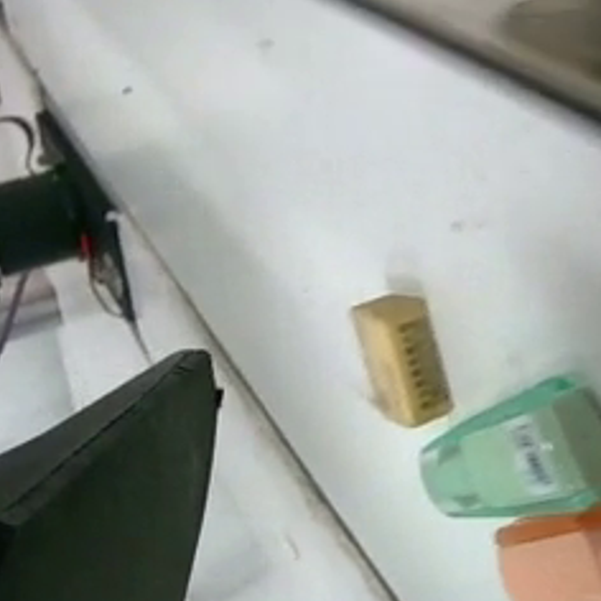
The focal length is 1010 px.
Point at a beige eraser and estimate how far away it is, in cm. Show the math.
Pixel: (393, 322)
Endpoints: (384, 296), (421, 423)
Size in pixels = sqrt((421 - 384)^2 + (423 - 296)^2) = 132 px
Physical size: about 3.5 cm
Distance from the camera = focal length * physical size / size in pixels = 1010 * 3.5 / 132 = 26.8 cm
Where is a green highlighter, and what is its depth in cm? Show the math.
Pixel: (541, 454)
Endpoints: (492, 407), (545, 512)
Size in pixels = sqrt((545 - 492)^2 + (512 - 407)^2) = 118 px
Physical size: about 2.5 cm
Distance from the camera = focal length * physical size / size in pixels = 1010 * 2.5 / 118 = 21.4 cm
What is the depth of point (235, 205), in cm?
38.7
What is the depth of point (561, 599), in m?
0.217
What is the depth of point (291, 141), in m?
0.315
